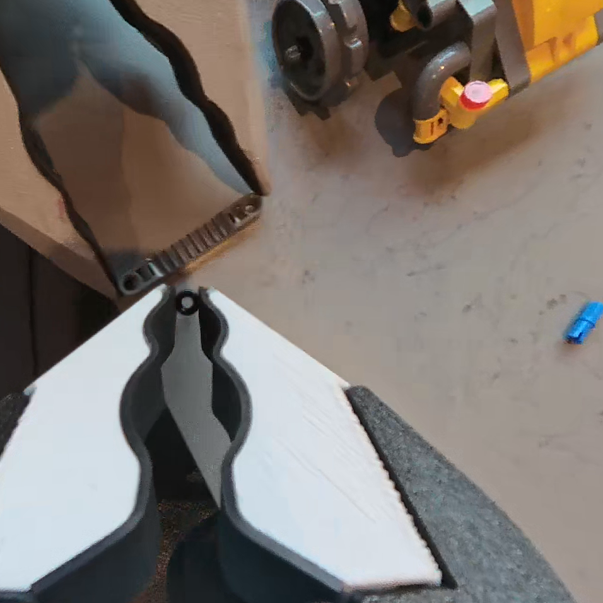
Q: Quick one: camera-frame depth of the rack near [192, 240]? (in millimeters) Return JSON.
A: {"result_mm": 172}
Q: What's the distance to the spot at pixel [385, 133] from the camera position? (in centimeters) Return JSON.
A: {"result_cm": 19.5}
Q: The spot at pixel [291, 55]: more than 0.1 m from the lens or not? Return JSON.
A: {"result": true}
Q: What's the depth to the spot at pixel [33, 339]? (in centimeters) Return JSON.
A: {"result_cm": 24.3}
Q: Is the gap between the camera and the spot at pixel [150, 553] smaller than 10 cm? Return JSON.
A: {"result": true}
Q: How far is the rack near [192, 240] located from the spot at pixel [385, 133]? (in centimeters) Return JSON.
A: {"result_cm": 7.8}
